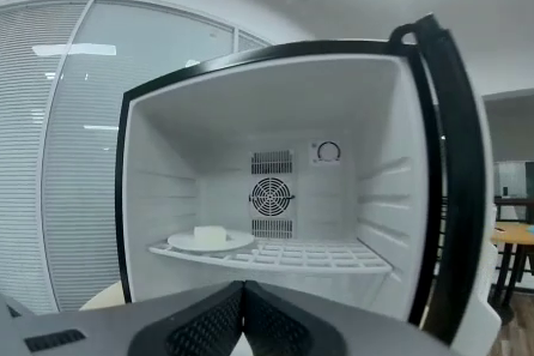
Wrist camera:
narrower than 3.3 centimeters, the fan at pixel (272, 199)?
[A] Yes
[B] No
[B]
